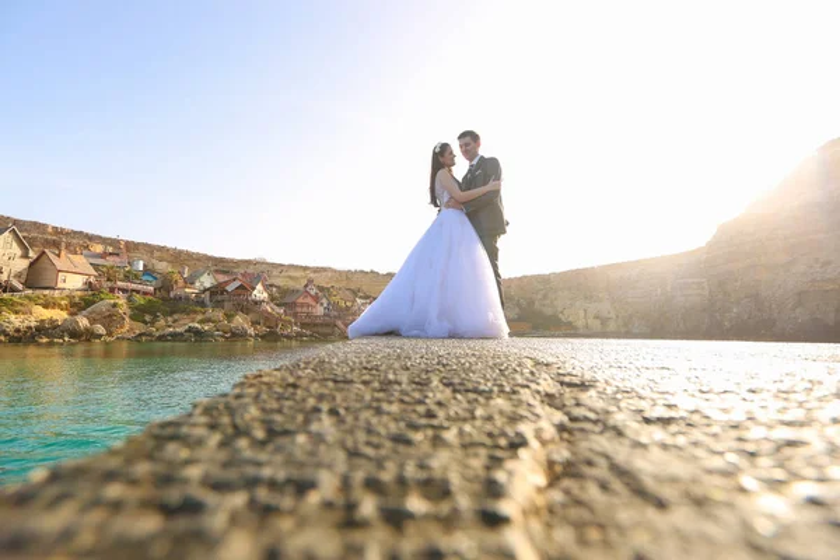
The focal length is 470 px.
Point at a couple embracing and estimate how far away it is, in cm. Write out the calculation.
Position in the image: (450, 258)
Opposite edges: (423, 336), (480, 139)
Apparent span = sqrt((480 - 423)^2 + (336 - 139)^2) = 205 px
Real span: about 164.3 cm
Distance from the camera = focal length * real span / apparent span = 470 * 164.3 / 205 = 376.7 cm
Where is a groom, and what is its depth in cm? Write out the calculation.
Position in the image: (485, 203)
Opposite edges: (469, 130), (503, 305)
Apparent span = sqrt((503 - 469)^2 + (305 - 130)^2) = 178 px
Real span: about 158.9 cm
Distance from the camera = focal length * real span / apparent span = 470 * 158.9 / 178 = 419.6 cm
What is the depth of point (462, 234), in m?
3.84
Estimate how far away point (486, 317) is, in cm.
350.4
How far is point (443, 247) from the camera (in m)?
3.78
